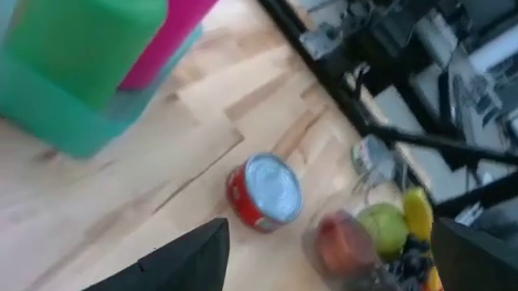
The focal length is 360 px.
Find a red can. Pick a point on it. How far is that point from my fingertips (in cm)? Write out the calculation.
Where the fingertips would meet: pixel (333, 231), depth ≈ 11.0 cm
Red can: pixel (265, 193), depth ≈ 37.8 cm
Forward = object depth − fingertip depth = 37.8 − 11.0 = 26.8 cm
Right of the fingertips ≈ -4.7 cm
Down from the fingertips ≈ 0.7 cm
Distance = √(forward² + right² + down²) = √(26.8² + (-4.7)² + 0.7²) = 27.2 cm
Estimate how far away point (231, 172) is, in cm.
40.2
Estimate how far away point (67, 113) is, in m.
0.242
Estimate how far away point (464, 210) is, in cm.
68.9
